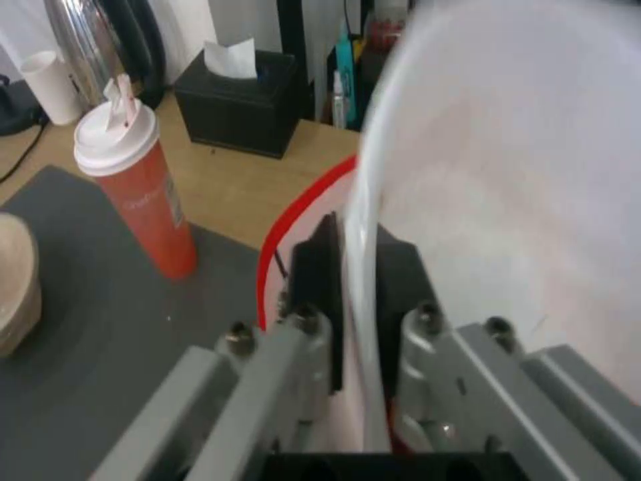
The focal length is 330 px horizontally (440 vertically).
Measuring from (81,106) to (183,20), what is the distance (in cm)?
29.2

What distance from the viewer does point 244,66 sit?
0.584 metres

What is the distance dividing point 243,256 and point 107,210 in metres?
0.276

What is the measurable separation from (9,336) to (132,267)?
0.152 meters

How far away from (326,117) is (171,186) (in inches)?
25.54

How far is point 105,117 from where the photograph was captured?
1.191 ft

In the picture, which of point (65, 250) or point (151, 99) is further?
point (151, 99)

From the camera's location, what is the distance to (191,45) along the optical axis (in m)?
0.677

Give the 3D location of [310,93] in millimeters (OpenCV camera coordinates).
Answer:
(-30, -305, 894)

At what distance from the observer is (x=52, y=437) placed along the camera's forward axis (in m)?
0.382

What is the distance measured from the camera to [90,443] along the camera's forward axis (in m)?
0.375

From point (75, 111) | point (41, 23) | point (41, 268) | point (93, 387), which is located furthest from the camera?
point (41, 23)

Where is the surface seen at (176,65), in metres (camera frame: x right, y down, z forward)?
(-0.329, -0.299, 0.730)

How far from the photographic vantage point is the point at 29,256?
435 mm

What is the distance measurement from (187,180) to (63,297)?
23.4 cm

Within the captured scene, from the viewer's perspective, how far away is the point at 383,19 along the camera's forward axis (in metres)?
1.055

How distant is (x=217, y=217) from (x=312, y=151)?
19.9 cm

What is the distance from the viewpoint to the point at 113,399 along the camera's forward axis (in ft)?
1.312

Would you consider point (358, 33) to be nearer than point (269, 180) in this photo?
No

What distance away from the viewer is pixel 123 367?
16.54 inches

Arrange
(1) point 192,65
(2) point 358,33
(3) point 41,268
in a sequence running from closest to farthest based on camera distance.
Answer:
(3) point 41,268 → (1) point 192,65 → (2) point 358,33

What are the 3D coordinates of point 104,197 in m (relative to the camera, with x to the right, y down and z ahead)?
(-0.397, -0.061, 0.588)
